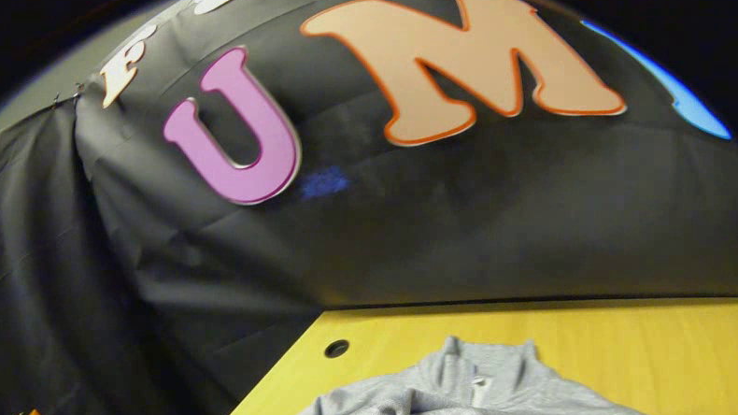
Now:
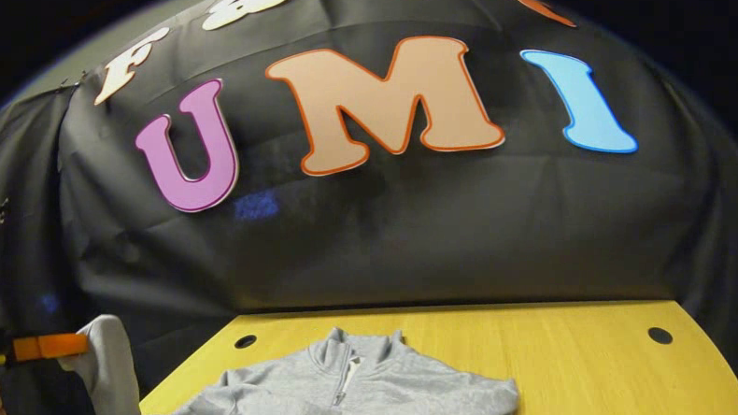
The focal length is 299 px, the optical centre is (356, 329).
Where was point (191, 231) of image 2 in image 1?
[256, 225]
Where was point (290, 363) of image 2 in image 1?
[398, 386]
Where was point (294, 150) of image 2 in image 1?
[371, 115]
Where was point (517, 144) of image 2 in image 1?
[639, 113]
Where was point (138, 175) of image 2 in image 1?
[178, 170]
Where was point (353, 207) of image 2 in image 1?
[462, 183]
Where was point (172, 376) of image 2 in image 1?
[256, 391]
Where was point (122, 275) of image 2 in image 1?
[186, 280]
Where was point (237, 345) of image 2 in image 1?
[328, 352]
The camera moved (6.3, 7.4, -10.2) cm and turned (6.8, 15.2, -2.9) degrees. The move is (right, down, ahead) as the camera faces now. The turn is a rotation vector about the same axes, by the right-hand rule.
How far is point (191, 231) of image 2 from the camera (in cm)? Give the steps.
In image 1: (256, 225)
Lens distortion: too large to triangulate
Depth by eye ≈ 58.3 cm
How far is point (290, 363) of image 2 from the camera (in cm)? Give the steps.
In image 1: (398, 386)
Lens distortion: too large to triangulate
Depth by eye ≈ 49.0 cm
